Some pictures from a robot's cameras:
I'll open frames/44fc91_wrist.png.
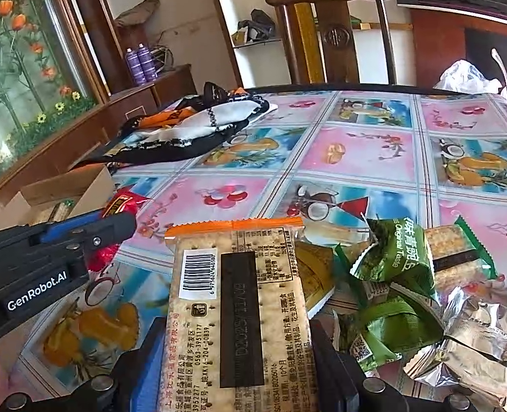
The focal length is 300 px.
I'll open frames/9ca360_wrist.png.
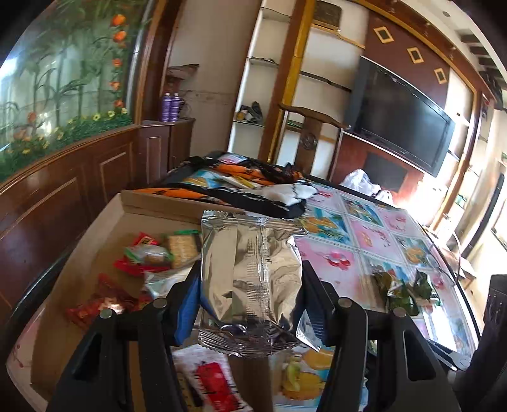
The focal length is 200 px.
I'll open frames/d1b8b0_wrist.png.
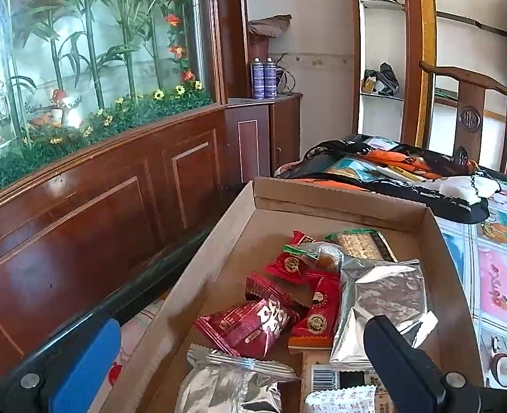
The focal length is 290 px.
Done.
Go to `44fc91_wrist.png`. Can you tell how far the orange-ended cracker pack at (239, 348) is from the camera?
About 0.095 m.

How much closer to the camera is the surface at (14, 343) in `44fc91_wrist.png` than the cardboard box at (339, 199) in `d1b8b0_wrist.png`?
0.124 m.

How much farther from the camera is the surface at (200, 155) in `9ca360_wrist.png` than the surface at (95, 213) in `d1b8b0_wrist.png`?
0.836 m.

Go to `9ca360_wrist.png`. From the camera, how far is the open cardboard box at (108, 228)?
About 0.223 m.

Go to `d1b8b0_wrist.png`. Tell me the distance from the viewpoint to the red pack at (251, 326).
About 0.167 m.

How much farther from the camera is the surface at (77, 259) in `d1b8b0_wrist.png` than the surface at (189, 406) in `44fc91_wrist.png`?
0.730 m.

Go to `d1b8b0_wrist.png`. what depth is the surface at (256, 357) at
About 0.161 m.

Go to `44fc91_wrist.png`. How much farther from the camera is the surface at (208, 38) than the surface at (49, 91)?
About 0.465 m.

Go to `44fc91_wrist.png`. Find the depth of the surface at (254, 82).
About 1.574 m.

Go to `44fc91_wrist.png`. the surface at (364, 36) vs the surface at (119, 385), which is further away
The surface at (364, 36).

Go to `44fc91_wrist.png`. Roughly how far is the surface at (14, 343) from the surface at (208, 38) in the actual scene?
About 1.768 m.

